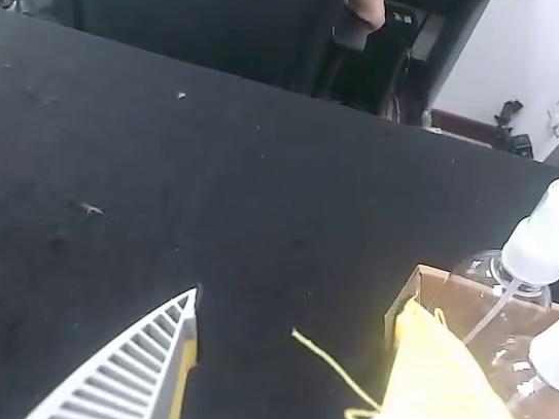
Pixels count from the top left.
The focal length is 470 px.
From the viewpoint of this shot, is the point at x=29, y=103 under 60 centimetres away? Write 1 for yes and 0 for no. 1
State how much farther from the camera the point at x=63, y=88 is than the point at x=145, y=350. It's 26.9 centimetres farther away.
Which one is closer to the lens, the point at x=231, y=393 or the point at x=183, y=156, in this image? Pretty sure it's the point at x=231, y=393.
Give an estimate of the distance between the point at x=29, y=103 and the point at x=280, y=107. I'd say 20.1 centimetres.
